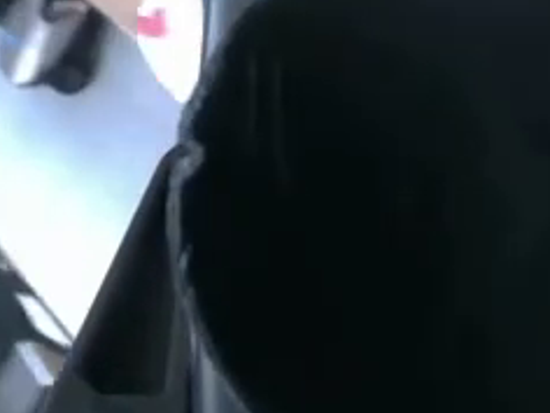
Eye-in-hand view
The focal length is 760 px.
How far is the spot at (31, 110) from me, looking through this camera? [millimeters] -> Depth: 2304 millimeters.
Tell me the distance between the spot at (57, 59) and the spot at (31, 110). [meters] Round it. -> Approximately 0.44 meters.
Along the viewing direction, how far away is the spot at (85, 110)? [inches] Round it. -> Estimated at 81 inches.
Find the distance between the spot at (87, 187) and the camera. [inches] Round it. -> 79 inches or so.
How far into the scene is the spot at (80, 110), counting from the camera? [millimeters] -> Around 2066 millimeters.
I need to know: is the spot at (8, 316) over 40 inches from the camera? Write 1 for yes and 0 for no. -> 0
